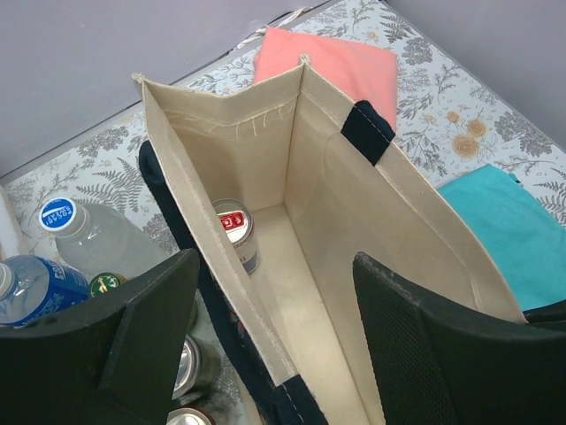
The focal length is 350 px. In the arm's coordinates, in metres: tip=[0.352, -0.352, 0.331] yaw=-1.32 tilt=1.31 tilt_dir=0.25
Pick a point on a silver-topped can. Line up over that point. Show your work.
Silver-topped can: at (236, 220)
Spot straight below the gripper: (272, 333)
Error right in the picture ≈ -0.037 m
Error up in the picture ≈ 0.091 m
Picture right, in the arm's axes = (cos(yaw), sin(yaw)) = (cos(-1.32), sin(-1.32)) = (0.248, -0.969)
Picture up, in the arm's axes = (-sin(yaw), cos(yaw)) = (0.969, 0.248)
Move = error right × picture right + error up × picture up = -0.037 × (0.248, -0.969) + 0.091 × (0.969, 0.248) = (0.079, 0.058) m
Target = tip + move = (0.352, -0.352) + (0.079, 0.058) = (0.431, -0.294) m
Length of the move = √(0.079² + 0.058²) = 0.098 m
Lined up before the move (within 0.02 m)? 0.098 ≥ 0.02, so no
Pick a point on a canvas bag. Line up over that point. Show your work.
Canvas bag: at (287, 146)
Spot straight below the gripper: (272, 333)
Error right in the picture ≈ 0.014 m
Error up in the picture ≈ 0.164 m
Picture right, in the arm's axes = (cos(yaw), sin(yaw)) = (cos(-1.32), sin(-1.32)) = (0.248, -0.969)
Picture up, in the arm's axes = (-sin(yaw), cos(yaw)) = (0.969, 0.248)
Move = error right × picture right + error up × picture up = 0.014 × (0.248, -0.969) + 0.164 × (0.969, 0.248) = (0.162, 0.027) m
Target = tip + move = (0.352, -0.352) + (0.162, 0.027) = (0.514, -0.325) m
Length of the move = √(0.162² + 0.027²) = 0.164 m
Lined up before the move (within 0.02 m)? 0.164 ≥ 0.02, so no
